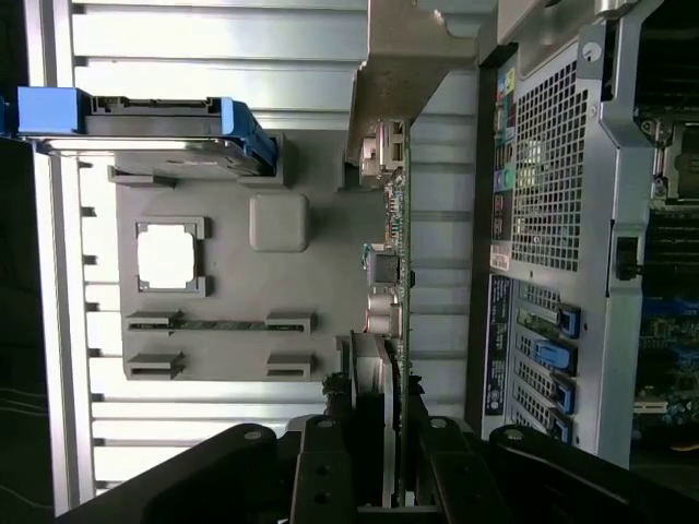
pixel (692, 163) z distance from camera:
13.2 in.
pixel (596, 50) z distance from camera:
7.8 in.
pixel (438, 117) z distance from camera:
13.7 in.
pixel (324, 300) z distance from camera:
14.1 in.
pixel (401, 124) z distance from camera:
5.3 in.
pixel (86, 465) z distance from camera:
14.8 in.
